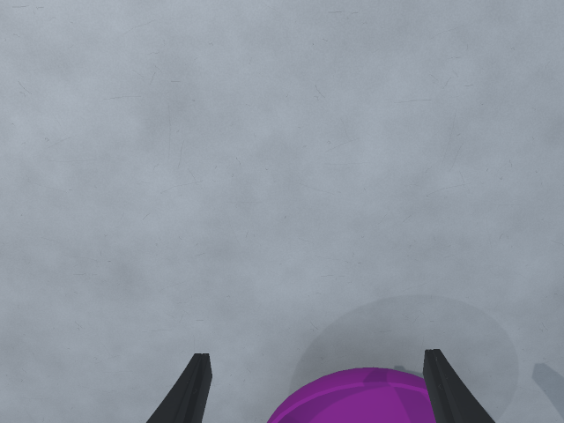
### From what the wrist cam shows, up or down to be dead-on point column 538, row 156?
up

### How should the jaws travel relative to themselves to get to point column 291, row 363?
left 16 mm; down 133 mm; forward 140 mm

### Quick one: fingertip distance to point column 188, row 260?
168 mm

